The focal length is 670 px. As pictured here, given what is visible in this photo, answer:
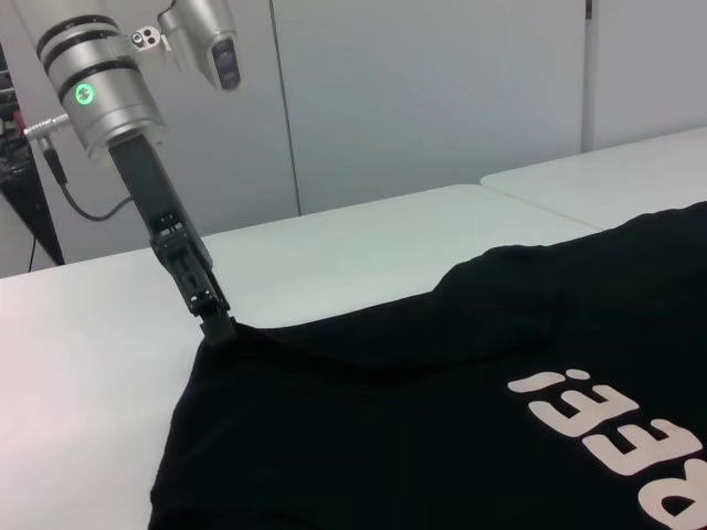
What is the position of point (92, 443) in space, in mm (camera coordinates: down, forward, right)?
(104, 395, -157)

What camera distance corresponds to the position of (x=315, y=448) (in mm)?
357

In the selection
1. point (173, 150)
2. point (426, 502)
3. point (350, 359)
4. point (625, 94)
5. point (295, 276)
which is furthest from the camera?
point (625, 94)

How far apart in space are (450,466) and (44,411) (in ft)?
0.872

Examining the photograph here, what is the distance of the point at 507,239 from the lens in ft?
2.104

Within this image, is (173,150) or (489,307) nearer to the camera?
(489,307)

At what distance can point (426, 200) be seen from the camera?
2.585 feet

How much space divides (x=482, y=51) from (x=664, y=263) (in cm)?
39.7

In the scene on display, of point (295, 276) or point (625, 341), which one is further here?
point (295, 276)

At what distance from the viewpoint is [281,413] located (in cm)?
38.7

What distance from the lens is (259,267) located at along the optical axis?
0.635m

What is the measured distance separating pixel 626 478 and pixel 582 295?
20.4 centimetres

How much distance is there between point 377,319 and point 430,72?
1.427ft

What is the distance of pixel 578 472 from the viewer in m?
0.324

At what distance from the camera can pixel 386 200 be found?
806mm

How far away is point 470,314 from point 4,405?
31.9 centimetres

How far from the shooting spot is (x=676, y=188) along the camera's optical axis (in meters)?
0.730

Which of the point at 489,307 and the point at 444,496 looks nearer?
the point at 444,496

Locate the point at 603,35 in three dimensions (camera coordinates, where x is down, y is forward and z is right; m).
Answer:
(-0.300, 0.879, 0.316)

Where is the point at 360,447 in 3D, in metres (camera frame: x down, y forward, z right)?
(0.096, 0.355, 0.000)

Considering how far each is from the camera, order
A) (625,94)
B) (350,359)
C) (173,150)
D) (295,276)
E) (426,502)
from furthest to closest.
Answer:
1. (625,94)
2. (173,150)
3. (295,276)
4. (350,359)
5. (426,502)

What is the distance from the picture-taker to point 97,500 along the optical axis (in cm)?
34.7

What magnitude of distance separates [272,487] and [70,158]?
54.2cm
